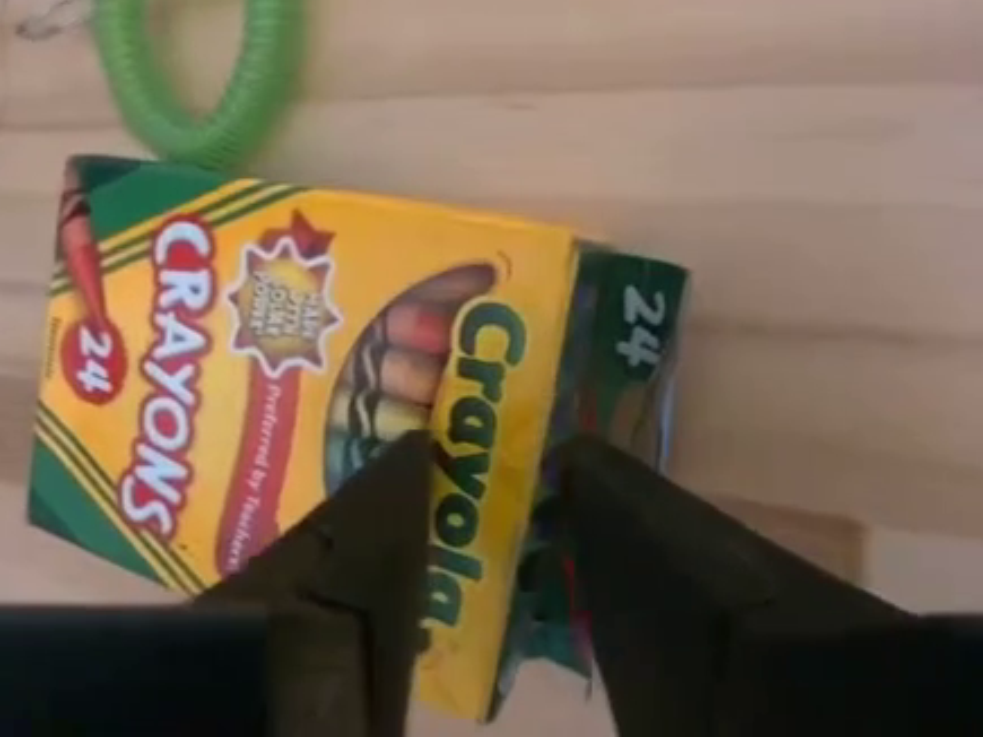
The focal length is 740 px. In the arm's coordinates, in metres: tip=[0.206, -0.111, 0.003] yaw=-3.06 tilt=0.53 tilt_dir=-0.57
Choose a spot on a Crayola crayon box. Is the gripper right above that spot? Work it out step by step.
Crayola crayon box: pixel (335, 421)
Spot straight below the gripper: (512, 459)
Offset right in the image: about -0.021 m
Offset up in the image: about 0.007 m
Image right, in the arm's axes = (cos(yaw), sin(yaw)) = (cos(-3.06), sin(-3.06)) = (-0.997, -0.082)
Image up, in the arm's axes = (-sin(yaw), cos(yaw)) = (0.082, -0.997)
Move = offset right * image right + offset up * image up = -0.021 * (-0.997, -0.082) + 0.007 * (0.082, -0.997) = (0.022, -0.005) m
Goal = tip + move = (0.206, -0.111) + (0.022, -0.005) = (0.228, -0.116) m
Distance to move = sqrt(0.022^2 + (-0.005)^2) = 0.023 m
Lined up (within 0.02 m)? 0.023 >= 0.02, so no
